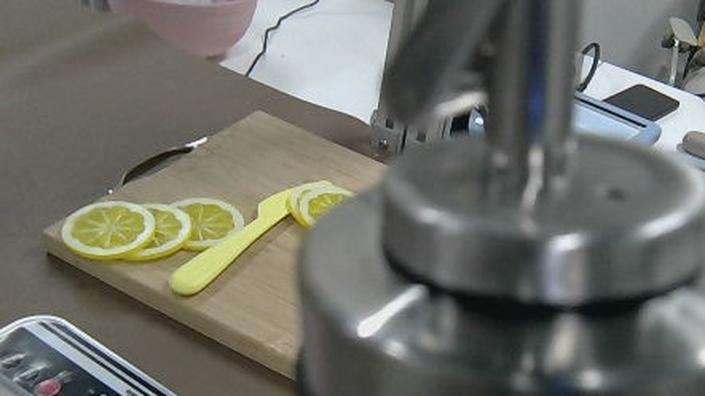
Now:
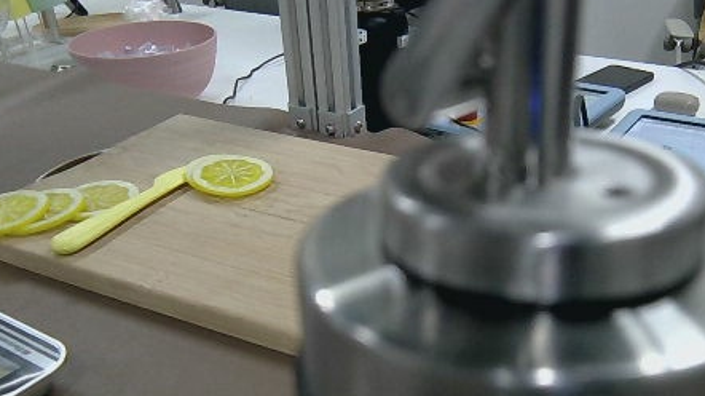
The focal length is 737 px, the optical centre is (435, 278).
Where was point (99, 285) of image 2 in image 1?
[222, 335]
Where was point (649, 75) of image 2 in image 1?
[675, 104]
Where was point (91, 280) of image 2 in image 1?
[214, 329]
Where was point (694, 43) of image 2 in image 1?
[692, 48]
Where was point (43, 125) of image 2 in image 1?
[104, 92]
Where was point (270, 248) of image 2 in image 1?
hidden
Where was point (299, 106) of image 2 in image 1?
[386, 127]
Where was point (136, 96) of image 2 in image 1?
[196, 67]
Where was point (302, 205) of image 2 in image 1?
hidden
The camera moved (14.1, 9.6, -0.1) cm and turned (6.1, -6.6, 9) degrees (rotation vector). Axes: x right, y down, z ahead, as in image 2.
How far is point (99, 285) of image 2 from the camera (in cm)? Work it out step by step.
Match in image 1: (222, 335)
Lens distortion: small
Without the rotation = (222, 335) rotated by (-6.1, 6.6, -9) degrees = (326, 438)
Shift in x = 326 - 99 = 227 px
Pixels from centre = 326 - 435 = -109 px
Depth = (focal length × move right - pixels from centre × move ahead) / shift = (737 × 14.1 - (-109) × (-0.1)) / 227 = (10391.7 - 10.9) / 227 = 10380.8 / 227 = 45.7 cm
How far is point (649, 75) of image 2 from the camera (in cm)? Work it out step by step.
Match in image 1: (675, 104)
Lens distortion: small
Without the rotation = (675, 104) rotated by (-6.1, 6.6, -9) degrees = (741, 137)
Shift in x = 741 - 649 = 92 px
Pixels from centre = 741 - 435 = 306 px
Depth = (focal length × move right - pixels from centre × move ahead) / shift = (737 × 14.1 - 306 × (-0.1)) / 92 = (10391.7 - (-30.6)) / 92 = 10422.3 / 92 = 113.3 cm
